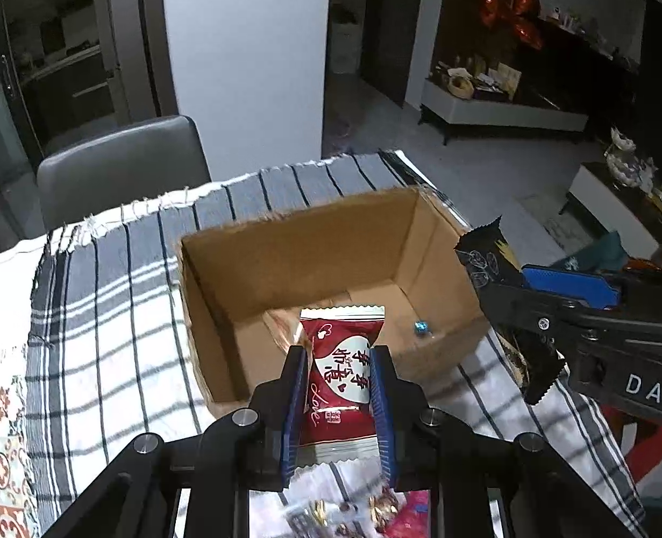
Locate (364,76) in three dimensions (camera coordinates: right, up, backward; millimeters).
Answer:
(336, 1999, -3004)

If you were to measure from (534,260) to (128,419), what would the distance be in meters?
1.771

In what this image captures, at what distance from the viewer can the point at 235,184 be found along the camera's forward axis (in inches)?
21.65

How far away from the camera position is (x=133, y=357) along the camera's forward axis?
33.5 cm

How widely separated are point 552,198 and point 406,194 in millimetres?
2181

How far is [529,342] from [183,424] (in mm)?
321

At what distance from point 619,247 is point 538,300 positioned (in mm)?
502

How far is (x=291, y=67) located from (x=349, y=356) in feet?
4.281

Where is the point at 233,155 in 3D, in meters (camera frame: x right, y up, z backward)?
(-0.426, 0.491, -1.335)

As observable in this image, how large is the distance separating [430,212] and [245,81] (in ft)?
3.670

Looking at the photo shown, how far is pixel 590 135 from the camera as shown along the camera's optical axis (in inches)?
103.74

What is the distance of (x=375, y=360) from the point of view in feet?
0.357

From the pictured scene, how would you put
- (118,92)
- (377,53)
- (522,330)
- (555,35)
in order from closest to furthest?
1. (522,330)
2. (118,92)
3. (555,35)
4. (377,53)

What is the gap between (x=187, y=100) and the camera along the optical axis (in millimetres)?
1067

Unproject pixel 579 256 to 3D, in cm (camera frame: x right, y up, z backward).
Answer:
(45.4, 2.4, -48.1)

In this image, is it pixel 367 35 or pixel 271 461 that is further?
pixel 367 35

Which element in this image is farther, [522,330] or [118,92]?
[118,92]

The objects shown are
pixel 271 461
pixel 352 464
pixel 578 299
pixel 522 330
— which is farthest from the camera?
pixel 352 464

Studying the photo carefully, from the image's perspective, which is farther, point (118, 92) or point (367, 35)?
point (367, 35)

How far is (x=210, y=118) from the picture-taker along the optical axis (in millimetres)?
1164

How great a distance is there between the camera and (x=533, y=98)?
2189mm

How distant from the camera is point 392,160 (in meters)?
0.621

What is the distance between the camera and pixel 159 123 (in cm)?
51.6
